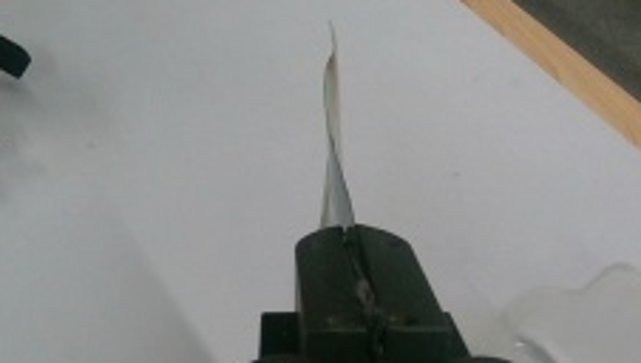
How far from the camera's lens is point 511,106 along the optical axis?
48.1 cm

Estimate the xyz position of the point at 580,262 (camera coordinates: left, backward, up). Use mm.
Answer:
(-168, -402, -53)

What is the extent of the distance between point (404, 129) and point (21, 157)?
275mm

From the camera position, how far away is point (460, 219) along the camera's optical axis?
1.365 ft

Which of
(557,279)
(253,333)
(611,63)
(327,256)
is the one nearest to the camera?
(327,256)

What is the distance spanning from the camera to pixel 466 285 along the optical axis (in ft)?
1.268

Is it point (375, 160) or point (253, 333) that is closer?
point (253, 333)

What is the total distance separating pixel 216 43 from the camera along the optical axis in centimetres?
51.0

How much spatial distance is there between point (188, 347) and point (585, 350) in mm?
234

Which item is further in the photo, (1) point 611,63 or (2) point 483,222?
(1) point 611,63

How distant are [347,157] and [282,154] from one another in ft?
0.152

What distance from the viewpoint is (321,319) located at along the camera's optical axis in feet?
0.271

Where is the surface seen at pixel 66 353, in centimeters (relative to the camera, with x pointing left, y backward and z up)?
(14.8, -34.6, -10.0)

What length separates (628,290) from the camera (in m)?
0.387

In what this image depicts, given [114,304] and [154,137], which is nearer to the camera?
[114,304]

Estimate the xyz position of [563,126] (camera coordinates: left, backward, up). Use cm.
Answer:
(-18.0, -47.1, 4.0)

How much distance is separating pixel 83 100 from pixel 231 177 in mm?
136

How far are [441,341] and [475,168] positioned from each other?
1.234 ft

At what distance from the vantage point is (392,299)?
87mm

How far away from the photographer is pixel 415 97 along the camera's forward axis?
1.583 ft

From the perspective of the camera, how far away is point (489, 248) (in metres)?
0.404

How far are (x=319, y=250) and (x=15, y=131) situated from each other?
40.1 cm

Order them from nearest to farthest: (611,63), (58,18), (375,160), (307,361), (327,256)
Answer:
(307,361) → (327,256) → (375,160) → (58,18) → (611,63)
